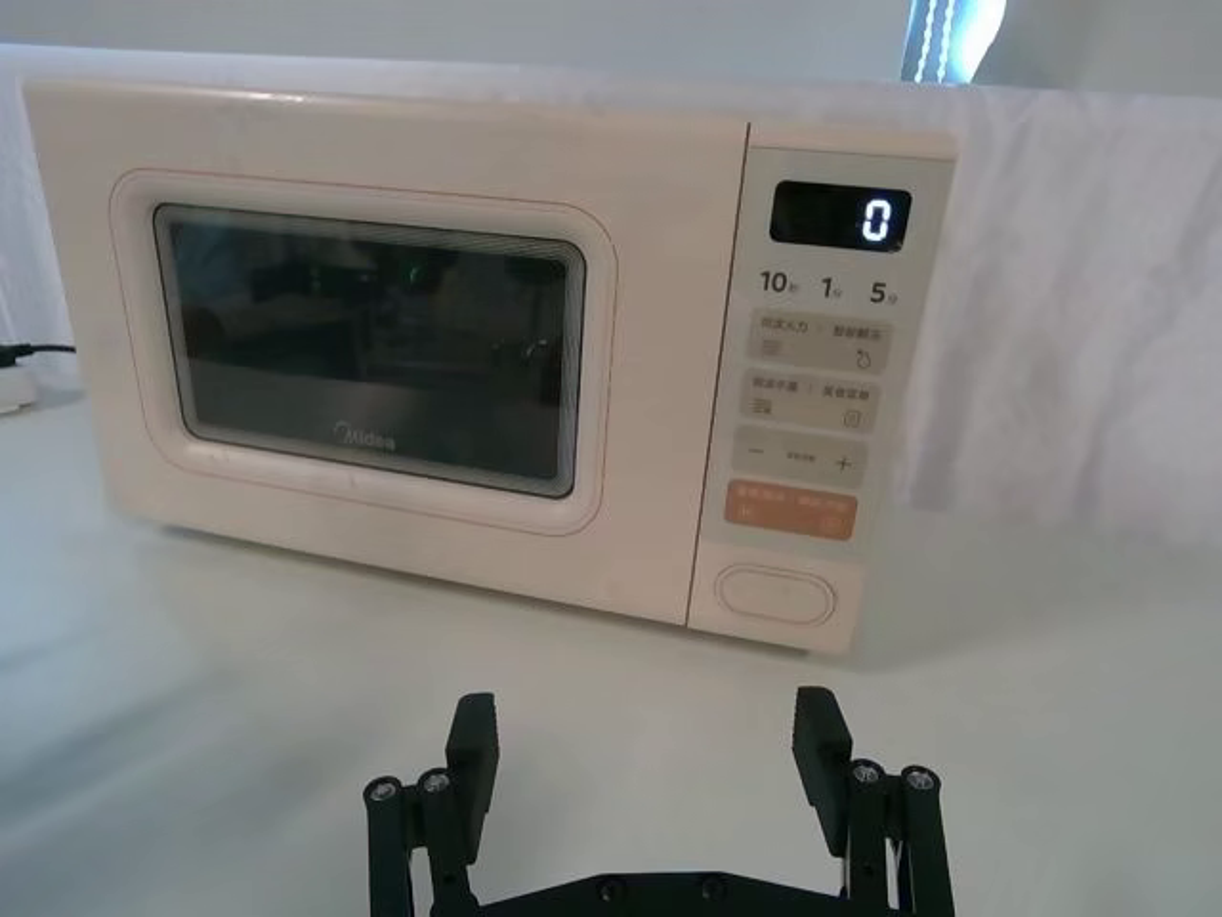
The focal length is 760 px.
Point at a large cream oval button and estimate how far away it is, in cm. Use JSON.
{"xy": [787, 597], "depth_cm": 36.5}
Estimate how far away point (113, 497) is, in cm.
44.3
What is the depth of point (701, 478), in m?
0.353
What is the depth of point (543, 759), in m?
0.315
